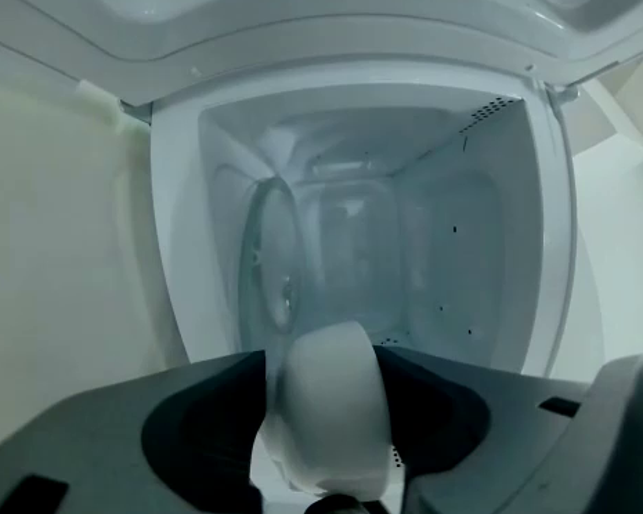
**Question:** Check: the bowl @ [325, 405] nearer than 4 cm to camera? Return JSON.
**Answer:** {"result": false}

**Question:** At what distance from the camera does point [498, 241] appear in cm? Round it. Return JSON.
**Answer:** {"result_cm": 12}

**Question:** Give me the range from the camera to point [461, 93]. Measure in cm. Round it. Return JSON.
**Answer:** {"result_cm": 7}

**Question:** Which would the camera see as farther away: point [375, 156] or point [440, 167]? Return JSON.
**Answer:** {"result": "point [375, 156]"}

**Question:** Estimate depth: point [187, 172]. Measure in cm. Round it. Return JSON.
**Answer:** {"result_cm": 8}

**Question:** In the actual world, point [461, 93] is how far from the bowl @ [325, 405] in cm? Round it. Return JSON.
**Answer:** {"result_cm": 15}

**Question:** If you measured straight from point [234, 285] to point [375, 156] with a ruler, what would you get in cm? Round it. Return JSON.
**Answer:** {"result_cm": 21}

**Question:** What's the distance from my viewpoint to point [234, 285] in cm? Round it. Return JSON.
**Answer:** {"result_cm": 10}

